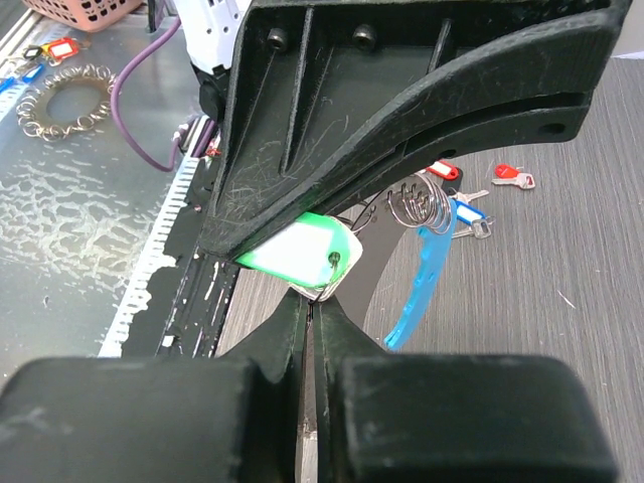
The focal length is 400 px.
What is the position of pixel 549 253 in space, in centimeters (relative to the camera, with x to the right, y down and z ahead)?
(27.5, 0.8, 46.2)

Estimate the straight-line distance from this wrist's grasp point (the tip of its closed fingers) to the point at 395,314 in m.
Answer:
0.31

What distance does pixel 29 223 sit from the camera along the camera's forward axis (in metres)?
0.53

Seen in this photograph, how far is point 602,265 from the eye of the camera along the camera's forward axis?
451 millimetres

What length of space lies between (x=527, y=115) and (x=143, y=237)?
48.9cm

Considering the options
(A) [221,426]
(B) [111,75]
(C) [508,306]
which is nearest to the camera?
(A) [221,426]

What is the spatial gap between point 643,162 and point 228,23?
1.793 feet

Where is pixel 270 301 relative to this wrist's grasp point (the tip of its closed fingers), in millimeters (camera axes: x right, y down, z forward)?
(-51, 46, 308)

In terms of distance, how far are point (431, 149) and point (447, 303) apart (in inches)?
13.83

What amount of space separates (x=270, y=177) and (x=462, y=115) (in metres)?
0.06

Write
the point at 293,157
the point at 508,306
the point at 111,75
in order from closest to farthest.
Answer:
the point at 293,157
the point at 508,306
the point at 111,75

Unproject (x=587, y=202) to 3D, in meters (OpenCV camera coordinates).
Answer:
(0.340, -0.054, 0.492)

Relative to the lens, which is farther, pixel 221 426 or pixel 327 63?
pixel 327 63

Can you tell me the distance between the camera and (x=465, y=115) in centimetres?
11.4

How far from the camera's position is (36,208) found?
542mm

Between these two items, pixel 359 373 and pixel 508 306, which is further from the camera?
pixel 508 306

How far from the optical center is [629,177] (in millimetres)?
506

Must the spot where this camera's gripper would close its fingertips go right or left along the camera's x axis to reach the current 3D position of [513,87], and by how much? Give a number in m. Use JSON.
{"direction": "right", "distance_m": 0.052}

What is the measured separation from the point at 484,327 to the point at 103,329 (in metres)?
0.43

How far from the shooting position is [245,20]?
12.0cm

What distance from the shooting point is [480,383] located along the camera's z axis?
1.32 inches

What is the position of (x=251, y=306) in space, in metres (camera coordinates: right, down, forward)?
(-0.075, 0.070, 0.456)

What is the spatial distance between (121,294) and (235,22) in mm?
334

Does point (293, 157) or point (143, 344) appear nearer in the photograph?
point (293, 157)

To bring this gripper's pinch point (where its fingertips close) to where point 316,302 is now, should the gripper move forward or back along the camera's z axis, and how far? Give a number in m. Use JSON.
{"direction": "back", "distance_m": 0.026}

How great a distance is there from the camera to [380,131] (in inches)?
4.14

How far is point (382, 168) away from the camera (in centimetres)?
12.1
